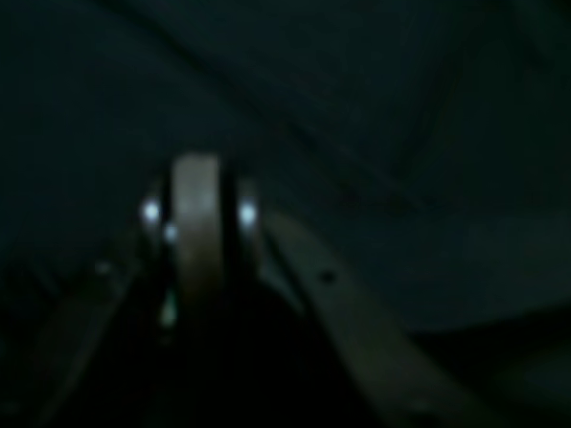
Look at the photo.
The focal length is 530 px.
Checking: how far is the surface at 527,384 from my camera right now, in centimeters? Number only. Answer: 19.0
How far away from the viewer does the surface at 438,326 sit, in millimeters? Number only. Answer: 181
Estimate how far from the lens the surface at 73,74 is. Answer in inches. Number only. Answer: 6.3
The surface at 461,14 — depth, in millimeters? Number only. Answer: 221
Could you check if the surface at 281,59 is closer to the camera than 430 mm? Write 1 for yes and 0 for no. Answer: 1
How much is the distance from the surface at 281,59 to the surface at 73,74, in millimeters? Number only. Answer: 71
